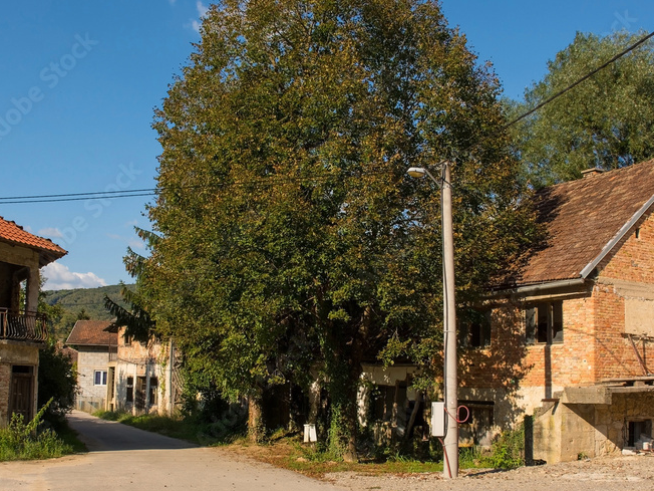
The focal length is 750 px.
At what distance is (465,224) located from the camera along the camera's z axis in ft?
67.0

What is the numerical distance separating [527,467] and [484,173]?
7.76 m

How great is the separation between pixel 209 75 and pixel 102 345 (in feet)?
135

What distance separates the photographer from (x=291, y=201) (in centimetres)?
1829

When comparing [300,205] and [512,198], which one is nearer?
[300,205]

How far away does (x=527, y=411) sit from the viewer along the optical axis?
2138 centimetres

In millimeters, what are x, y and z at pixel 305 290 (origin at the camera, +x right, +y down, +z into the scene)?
(-556, 1158, 19332)

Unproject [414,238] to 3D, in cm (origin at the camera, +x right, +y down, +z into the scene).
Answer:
(228, -18, 1975)

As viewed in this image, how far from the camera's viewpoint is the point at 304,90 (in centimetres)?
1992

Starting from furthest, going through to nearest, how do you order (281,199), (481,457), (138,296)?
(138,296)
(481,457)
(281,199)

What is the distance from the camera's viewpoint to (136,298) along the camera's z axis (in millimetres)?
32029

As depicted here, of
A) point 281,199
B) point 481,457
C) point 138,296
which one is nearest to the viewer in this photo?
point 281,199

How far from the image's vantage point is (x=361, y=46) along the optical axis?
21.0 metres

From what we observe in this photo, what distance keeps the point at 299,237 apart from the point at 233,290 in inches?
93.7

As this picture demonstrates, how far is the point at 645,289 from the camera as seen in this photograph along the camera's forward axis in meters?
21.5

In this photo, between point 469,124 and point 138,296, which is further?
point 138,296

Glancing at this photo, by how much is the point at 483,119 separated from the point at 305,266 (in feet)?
22.0

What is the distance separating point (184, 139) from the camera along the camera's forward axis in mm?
22754

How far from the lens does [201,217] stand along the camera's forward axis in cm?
2087

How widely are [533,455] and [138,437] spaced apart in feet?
56.0

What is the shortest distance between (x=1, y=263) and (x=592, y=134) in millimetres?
27249

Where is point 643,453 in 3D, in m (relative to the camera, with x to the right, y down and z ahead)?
(8.43, 5.54, 20.28)
